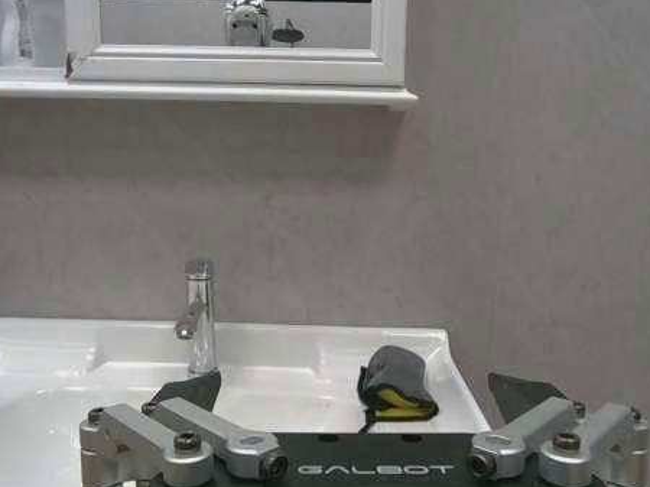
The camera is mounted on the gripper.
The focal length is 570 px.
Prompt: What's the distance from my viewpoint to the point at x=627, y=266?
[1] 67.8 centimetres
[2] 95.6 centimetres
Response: [2] 95.6 centimetres

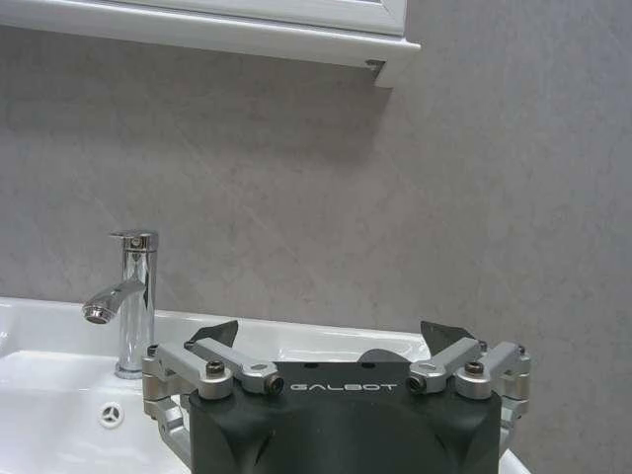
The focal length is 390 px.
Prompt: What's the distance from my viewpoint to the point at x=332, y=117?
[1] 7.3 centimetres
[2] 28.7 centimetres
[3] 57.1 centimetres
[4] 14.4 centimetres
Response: [3] 57.1 centimetres

